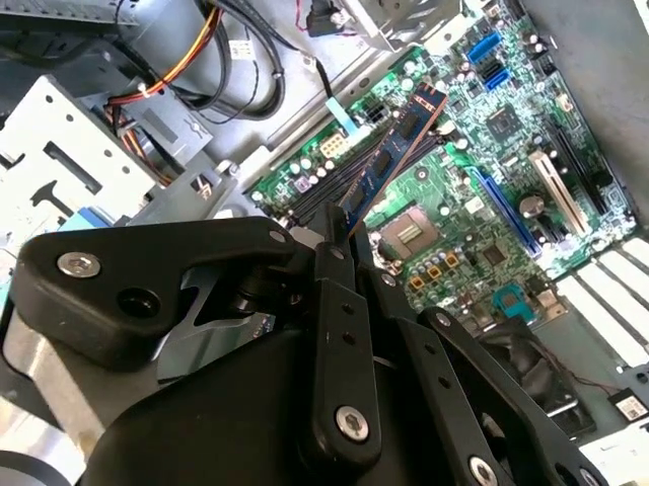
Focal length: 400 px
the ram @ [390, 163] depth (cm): 14.3
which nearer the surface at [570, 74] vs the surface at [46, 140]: surface at [46, 140]
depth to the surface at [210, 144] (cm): 33.7
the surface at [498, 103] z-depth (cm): 30.2
